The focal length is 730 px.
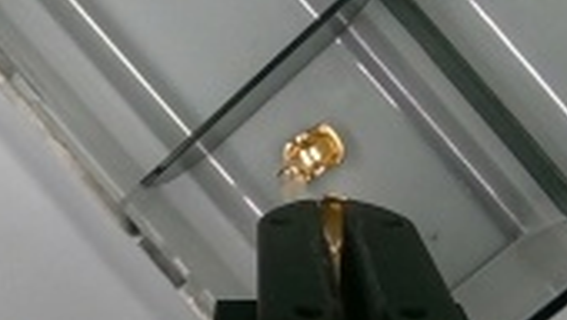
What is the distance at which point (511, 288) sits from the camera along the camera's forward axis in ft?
0.462

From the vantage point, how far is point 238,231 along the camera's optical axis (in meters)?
0.161

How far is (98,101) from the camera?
0.163 m

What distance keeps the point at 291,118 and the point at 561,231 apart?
6.0cm

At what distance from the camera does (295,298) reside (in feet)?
0.256

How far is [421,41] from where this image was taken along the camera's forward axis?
15.6 centimetres

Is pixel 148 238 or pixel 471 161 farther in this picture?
pixel 471 161

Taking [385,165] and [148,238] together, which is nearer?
[148,238]

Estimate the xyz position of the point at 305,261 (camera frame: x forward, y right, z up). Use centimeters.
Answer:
(8.6, 0.3, -1.2)

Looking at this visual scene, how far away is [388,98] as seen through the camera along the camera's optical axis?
0.157m

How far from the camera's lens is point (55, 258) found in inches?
6.55

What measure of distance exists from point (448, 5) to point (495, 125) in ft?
0.088

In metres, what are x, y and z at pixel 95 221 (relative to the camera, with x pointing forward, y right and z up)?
(0.165, -0.043, -0.014)

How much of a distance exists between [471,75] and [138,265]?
0.084 metres

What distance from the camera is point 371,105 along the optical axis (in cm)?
15.8

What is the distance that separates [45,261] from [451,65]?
101mm

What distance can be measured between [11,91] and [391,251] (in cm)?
7.7

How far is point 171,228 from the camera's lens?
6.25 inches

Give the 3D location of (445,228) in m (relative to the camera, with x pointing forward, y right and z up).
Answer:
(0.157, 0.035, -0.015)

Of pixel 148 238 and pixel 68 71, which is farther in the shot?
pixel 68 71
